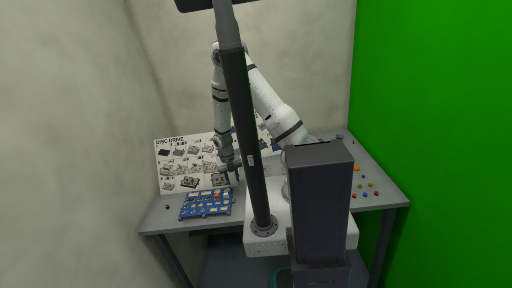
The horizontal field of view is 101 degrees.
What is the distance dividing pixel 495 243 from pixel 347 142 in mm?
823

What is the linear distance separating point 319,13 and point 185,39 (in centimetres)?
75.0

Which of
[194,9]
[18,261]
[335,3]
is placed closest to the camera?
[194,9]

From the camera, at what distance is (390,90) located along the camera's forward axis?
934mm

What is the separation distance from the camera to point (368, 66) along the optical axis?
1093 mm

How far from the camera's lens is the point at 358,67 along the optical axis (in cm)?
120.5

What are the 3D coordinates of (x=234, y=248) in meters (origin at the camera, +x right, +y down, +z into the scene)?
(-0.178, 0.863, 1.766)

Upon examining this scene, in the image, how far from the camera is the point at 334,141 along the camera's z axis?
488mm

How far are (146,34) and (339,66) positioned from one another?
3.695ft

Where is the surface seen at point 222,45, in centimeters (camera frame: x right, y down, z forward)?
(-6.3, -18.6, 40.4)

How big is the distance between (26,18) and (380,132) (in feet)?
4.56

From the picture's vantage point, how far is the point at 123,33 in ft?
3.49

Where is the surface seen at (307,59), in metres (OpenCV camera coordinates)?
(0.305, -0.501, 1.266)

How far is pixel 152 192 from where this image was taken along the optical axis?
3.709 ft

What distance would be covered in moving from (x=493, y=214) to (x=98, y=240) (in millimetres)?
1207

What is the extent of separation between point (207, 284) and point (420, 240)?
4.519ft

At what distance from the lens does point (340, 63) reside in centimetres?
128.0

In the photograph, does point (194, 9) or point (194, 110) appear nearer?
point (194, 9)

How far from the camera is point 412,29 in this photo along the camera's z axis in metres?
0.76

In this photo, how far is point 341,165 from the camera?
0.42 metres

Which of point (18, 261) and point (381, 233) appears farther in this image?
point (381, 233)

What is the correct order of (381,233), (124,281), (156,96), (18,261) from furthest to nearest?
(156,96) > (381,233) > (124,281) > (18,261)

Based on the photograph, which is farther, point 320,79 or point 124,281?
point 320,79
